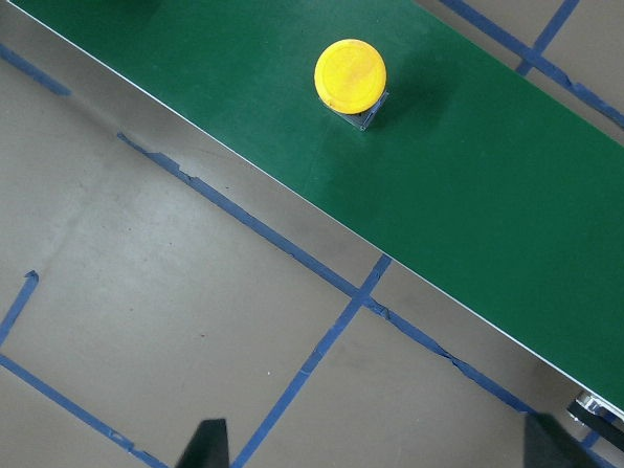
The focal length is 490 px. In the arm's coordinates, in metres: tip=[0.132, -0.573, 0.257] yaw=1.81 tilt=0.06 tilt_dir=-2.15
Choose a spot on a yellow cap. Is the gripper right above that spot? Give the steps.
Yellow cap: at (350, 72)
Spot straight below the gripper: (365, 298)
Offset right in the image ≈ -0.007 m
Offset up in the image ≈ 0.144 m
Image right, in the arm's axes = (cos(yaw), sin(yaw)) = (cos(1.81), sin(1.81)) = (-0.237, 0.972)
Image up, in the arm's axes = (-sin(yaw), cos(yaw)) = (-0.972, -0.237)
Move = offset right * image right + offset up * image up = -0.007 * (-0.237, 0.972) + 0.144 * (-0.972, -0.237) = (-0.138, -0.041) m
Target = tip + move = (0.132, -0.573) + (-0.138, -0.041) = (-0.006, -0.614) m
Distance to move = sqrt((-0.138)^2 + (-0.041)^2) = 0.144 m
Lined up (within 0.02 m)? 0.144 >= 0.02, so no
